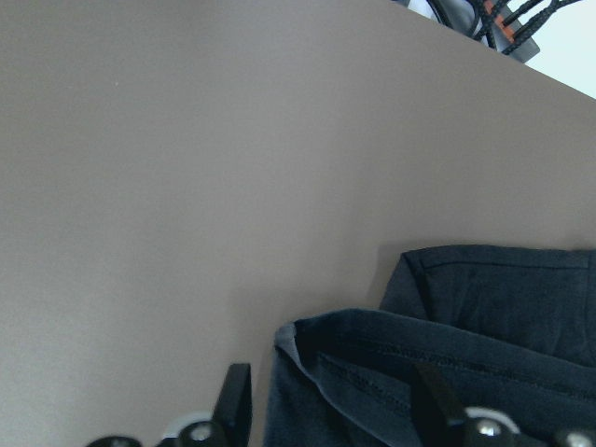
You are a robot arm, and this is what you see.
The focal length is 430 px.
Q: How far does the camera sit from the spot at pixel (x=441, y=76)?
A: The camera is 11.6 inches from the spot at pixel (x=441, y=76).
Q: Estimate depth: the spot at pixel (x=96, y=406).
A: About 8.1 inches from the camera.
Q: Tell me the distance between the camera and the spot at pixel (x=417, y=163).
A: Its depth is about 10.8 inches.
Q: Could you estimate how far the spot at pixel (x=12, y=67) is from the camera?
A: It's about 9.0 inches away.
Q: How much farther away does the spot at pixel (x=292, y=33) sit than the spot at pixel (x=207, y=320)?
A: Around 1.8 inches, I think.
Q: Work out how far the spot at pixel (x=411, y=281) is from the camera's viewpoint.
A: The depth is 10.1 inches.
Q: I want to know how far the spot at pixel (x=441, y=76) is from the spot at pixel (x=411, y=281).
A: Straight line: 5.7 inches.
